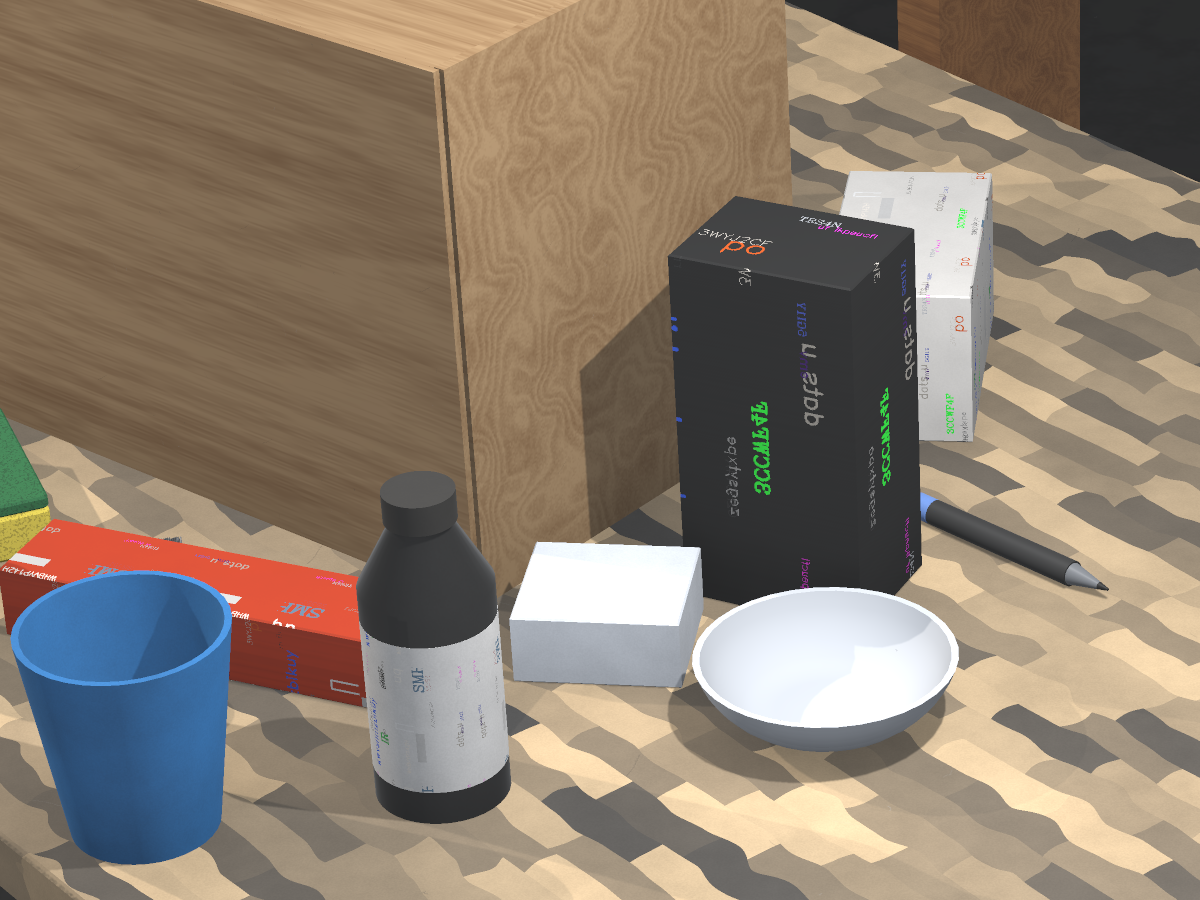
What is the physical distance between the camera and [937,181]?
207.2 cm

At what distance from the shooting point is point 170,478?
2.008 metres

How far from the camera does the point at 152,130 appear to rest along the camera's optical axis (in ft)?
6.271

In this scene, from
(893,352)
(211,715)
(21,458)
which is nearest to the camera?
(211,715)

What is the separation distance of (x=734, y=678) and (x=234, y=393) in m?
0.287

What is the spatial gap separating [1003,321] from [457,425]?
1.191ft

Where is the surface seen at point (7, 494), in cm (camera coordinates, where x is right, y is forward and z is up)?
(-26.7, 194.9, -2.0)

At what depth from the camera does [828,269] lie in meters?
1.796

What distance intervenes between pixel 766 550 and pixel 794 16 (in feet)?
2.133

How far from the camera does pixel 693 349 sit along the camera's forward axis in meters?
1.833

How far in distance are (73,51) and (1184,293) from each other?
0.565 metres

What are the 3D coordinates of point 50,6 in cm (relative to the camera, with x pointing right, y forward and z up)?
(-24.4, 192.3, 19.7)

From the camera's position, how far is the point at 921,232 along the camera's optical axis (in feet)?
6.644

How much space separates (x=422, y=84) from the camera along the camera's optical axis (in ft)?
5.843

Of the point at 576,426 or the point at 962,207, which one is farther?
the point at 962,207

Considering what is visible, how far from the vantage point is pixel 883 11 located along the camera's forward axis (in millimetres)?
4754

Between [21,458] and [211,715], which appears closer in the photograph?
[211,715]
